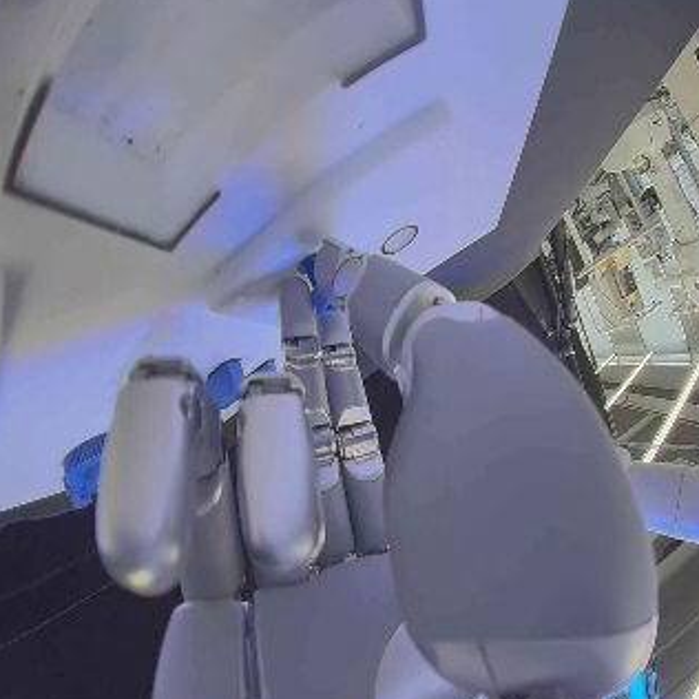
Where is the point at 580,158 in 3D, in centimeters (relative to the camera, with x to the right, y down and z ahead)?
(18.0, -13.2, 17.6)

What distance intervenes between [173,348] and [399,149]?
12.0 centimetres

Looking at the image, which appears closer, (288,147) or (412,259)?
(288,147)

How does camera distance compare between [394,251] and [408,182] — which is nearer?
[408,182]

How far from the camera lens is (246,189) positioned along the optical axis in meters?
0.081

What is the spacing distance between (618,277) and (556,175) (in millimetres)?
3290

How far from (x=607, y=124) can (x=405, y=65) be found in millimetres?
198

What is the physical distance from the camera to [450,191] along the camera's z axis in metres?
0.144

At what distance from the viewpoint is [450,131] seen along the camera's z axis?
0.102 meters

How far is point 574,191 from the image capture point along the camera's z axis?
0.792 feet

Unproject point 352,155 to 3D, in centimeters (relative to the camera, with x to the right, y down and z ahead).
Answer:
(0.0, -5.1, 9.1)

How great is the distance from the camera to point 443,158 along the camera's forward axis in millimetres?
116

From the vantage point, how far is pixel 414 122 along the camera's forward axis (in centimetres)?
9.1

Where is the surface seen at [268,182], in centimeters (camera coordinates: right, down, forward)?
(-2.5, -4.0, 8.4)

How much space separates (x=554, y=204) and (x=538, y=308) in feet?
1.395

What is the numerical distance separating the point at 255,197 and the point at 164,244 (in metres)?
0.034

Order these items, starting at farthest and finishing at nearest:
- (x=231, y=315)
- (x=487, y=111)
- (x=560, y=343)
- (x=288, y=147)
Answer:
(x=560, y=343) → (x=231, y=315) → (x=487, y=111) → (x=288, y=147)

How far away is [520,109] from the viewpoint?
10.4 cm

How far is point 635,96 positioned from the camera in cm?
11.4

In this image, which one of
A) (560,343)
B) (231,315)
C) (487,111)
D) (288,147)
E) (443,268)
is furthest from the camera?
(560,343)

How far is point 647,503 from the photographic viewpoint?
26.2 cm

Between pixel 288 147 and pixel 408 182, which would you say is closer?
pixel 288 147

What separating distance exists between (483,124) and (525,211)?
16.7 cm
